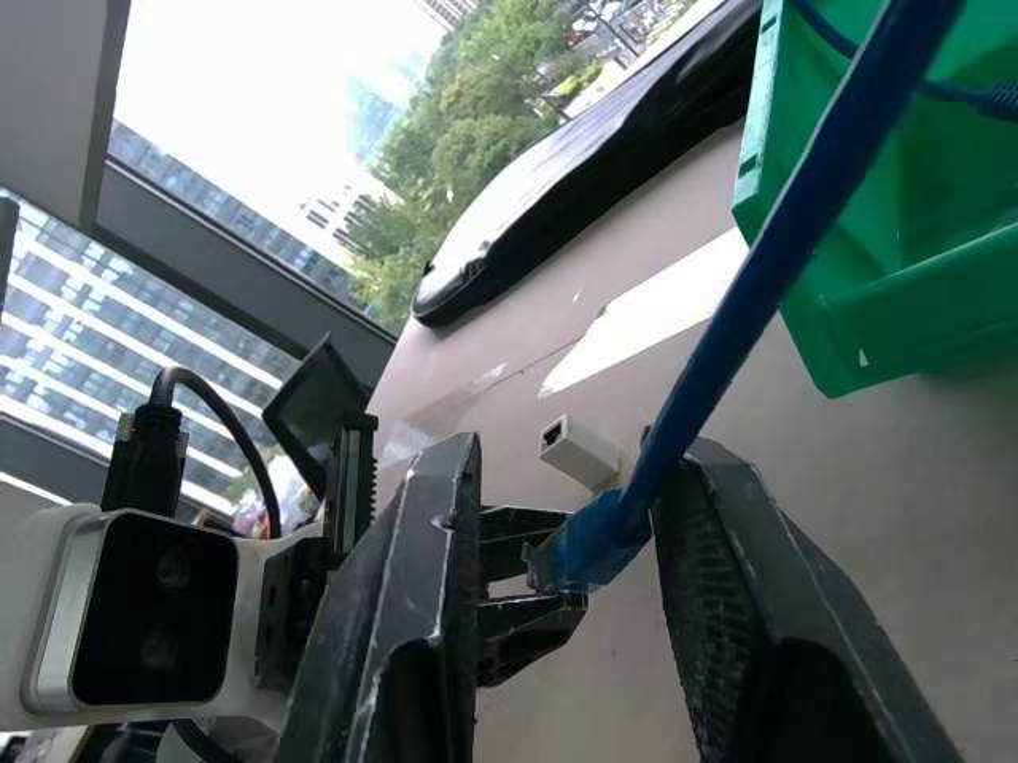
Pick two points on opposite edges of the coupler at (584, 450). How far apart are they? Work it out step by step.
True span ≈ 2.3 cm
Edges: (568, 475), (595, 434)
Span in pixels = √((595 − 568)² + (475 − 434)²) = 49 px
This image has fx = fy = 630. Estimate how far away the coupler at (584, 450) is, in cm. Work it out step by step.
Depth = focal length × true span / span in pixels = 630 × 2.3 / 49 = 29.6 cm
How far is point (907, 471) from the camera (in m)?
0.181
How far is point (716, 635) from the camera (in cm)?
6.9
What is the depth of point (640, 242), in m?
0.407
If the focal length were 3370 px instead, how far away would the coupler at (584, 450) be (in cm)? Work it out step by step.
Depth = focal length × true span / span in pixels = 3370 × 2.3 / 49 = 158.2 cm
